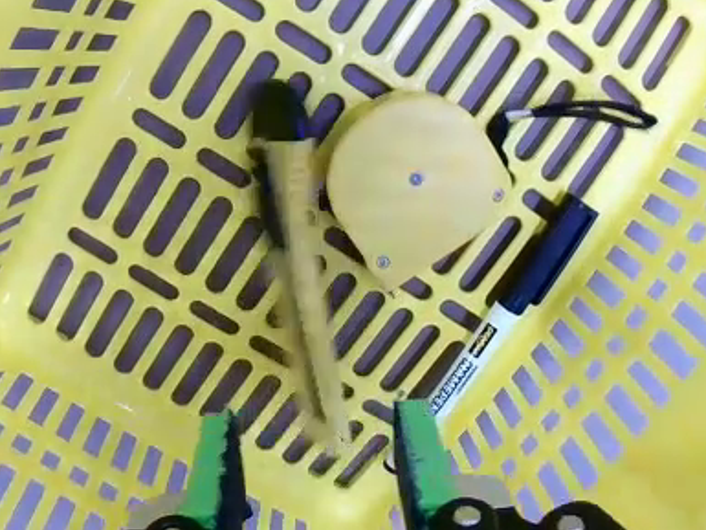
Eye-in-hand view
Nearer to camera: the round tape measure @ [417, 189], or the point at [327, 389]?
the round tape measure @ [417, 189]

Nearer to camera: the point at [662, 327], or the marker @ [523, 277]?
the point at [662, 327]

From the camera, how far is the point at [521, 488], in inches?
8.8 inches

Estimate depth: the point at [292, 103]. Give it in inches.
8.7 inches

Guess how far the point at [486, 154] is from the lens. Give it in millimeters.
219 millimeters

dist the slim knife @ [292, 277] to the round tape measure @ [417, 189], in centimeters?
5.6 centimeters

